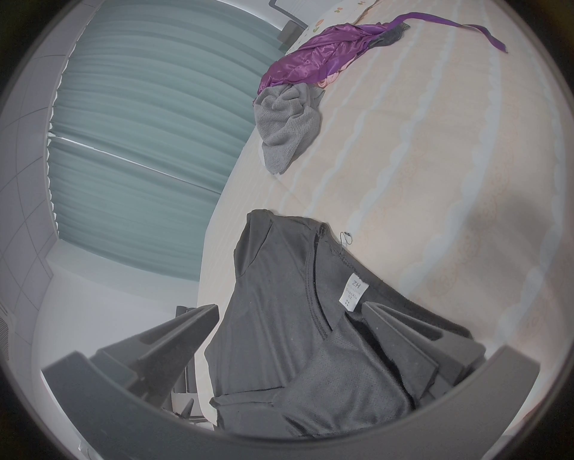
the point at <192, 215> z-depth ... 63.0 in.
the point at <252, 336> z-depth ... 9.0 in.
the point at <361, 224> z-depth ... 5.7 in.
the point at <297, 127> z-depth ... 9.6 in.
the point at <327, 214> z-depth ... 7.4 in.
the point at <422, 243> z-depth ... 3.7 in.
